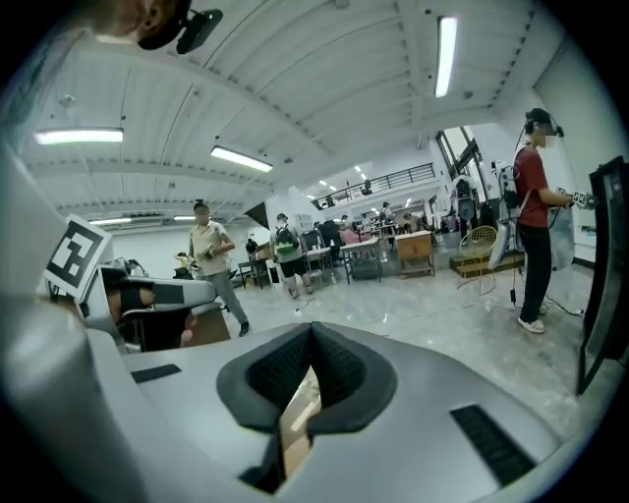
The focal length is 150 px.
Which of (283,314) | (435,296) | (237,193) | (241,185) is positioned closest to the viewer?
(435,296)

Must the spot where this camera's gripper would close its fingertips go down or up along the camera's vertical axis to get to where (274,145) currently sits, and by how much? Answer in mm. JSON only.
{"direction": "up", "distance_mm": 1959}

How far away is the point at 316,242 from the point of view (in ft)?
11.75

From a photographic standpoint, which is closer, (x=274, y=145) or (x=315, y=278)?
(x=274, y=145)

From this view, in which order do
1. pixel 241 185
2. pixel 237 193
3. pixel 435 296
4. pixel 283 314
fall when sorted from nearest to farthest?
pixel 435 296
pixel 283 314
pixel 241 185
pixel 237 193

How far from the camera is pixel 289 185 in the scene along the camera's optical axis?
3.75 meters

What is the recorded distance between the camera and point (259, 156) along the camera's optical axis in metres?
2.59

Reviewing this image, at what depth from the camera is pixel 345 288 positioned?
2684 mm

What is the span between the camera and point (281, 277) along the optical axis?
3627mm

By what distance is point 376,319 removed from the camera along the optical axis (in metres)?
1.44

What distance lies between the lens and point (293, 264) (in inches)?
107.93

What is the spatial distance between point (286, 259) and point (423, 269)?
8.022ft

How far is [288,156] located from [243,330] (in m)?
3.28

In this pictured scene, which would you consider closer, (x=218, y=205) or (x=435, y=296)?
(x=435, y=296)

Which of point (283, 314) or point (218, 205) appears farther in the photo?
point (218, 205)

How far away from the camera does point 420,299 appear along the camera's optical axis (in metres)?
1.56

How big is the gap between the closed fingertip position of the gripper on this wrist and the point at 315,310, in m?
2.10

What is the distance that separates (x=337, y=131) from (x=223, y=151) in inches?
78.03

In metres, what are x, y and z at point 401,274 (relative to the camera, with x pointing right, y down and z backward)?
(1.714, 0.503, -2.579)

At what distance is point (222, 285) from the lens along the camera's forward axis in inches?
65.59

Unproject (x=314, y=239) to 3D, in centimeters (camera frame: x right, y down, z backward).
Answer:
(6.2, -22.9, -361.4)

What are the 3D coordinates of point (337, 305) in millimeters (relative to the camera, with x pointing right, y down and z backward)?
(365, 821, -2052)

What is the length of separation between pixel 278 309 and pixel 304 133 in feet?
9.79

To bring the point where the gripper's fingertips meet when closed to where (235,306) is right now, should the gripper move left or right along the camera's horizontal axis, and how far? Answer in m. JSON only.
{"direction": "left", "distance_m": 1.014}

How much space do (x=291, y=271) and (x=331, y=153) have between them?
2.74m

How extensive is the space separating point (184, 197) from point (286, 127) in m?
3.31

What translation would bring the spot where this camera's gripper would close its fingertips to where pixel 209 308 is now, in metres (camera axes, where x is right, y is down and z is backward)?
(-0.506, 0.250, -0.518)
